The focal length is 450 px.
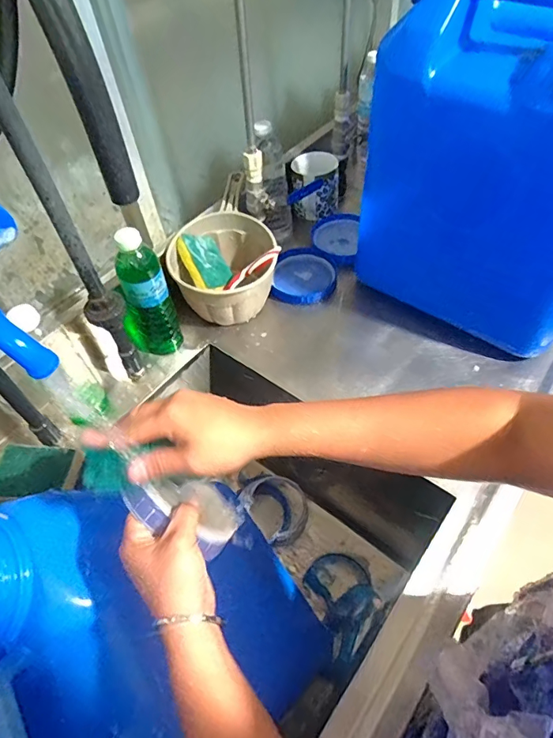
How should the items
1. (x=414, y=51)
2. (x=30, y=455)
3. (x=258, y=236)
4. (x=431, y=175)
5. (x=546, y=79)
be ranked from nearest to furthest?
(x=546, y=79) < (x=414, y=51) < (x=431, y=175) < (x=30, y=455) < (x=258, y=236)

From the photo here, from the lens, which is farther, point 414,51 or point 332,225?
point 332,225

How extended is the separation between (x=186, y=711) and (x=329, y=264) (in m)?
0.655

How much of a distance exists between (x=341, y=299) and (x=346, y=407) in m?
0.426

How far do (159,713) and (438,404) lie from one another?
0.349m

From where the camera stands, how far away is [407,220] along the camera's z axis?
1.938ft

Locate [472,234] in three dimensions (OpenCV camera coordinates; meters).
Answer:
(0.245, -0.169, 0.561)

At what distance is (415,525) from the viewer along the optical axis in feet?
2.554

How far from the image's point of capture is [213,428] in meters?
0.377

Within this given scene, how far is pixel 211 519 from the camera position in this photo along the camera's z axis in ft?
1.403

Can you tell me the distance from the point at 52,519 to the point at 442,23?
647 millimetres

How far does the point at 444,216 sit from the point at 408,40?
192mm

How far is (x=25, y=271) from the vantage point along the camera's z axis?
68.9 cm

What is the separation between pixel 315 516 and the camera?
887 millimetres

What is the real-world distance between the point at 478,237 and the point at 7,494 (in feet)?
2.251

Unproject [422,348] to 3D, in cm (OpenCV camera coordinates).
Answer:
(22.5, -3.2, 69.1)

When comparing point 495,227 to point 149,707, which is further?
point 495,227

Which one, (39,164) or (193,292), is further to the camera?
(193,292)

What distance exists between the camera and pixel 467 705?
244 mm

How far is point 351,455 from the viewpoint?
0.380 metres

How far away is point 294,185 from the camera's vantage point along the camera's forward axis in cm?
83.7

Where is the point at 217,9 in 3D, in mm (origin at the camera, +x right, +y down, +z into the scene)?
(-114, -695, 866)

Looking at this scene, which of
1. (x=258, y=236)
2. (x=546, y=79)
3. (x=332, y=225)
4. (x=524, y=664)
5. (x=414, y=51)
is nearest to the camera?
(x=524, y=664)
